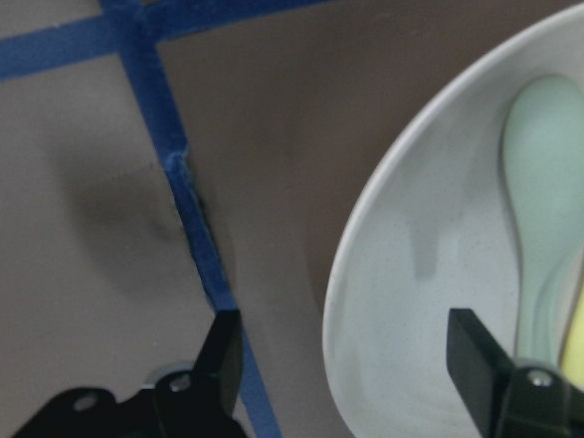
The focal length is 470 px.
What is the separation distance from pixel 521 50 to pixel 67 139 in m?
0.136

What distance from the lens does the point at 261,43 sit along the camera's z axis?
13.5cm

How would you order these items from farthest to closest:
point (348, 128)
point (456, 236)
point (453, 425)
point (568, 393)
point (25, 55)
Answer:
point (453, 425) → point (456, 236) → point (348, 128) → point (25, 55) → point (568, 393)

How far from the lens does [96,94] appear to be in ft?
0.434

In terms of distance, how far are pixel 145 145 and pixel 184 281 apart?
4.9cm

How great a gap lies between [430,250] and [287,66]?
0.085m

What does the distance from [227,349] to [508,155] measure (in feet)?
0.352

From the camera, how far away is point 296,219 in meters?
0.161

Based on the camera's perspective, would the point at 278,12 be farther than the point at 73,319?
No

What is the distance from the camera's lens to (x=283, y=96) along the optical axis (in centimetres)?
14.3

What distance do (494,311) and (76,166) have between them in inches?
6.55

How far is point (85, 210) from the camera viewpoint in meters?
0.146

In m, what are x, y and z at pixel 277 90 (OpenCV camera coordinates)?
(-0.004, -0.039, 0.142)

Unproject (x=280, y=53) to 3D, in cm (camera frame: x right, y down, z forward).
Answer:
(-0.3, -4.8, 13.7)

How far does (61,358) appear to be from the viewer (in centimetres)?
16.7

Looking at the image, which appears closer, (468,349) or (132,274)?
(468,349)

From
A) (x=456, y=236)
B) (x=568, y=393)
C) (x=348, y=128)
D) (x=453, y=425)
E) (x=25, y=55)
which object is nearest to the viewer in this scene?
(x=568, y=393)

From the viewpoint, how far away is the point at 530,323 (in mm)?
187

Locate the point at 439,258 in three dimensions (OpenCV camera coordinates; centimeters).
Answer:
(5.6, 1.5, 17.7)

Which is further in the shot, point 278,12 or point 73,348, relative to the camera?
point 73,348

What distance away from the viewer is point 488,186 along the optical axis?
165 millimetres

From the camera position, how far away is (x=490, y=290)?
0.620ft
